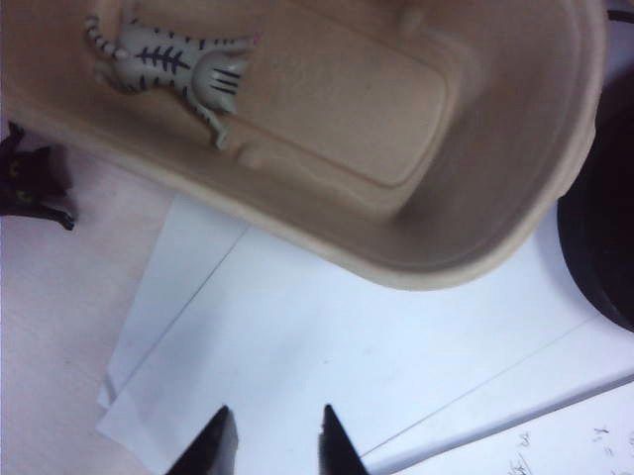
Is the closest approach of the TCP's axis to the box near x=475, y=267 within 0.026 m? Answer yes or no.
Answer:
No
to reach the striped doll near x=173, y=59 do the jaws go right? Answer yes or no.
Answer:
No
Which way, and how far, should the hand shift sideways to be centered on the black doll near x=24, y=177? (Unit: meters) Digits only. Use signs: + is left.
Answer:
0.105
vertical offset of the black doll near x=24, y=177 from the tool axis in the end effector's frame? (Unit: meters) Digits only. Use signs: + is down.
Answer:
-0.012
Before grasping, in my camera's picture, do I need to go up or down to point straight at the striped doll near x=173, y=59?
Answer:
up
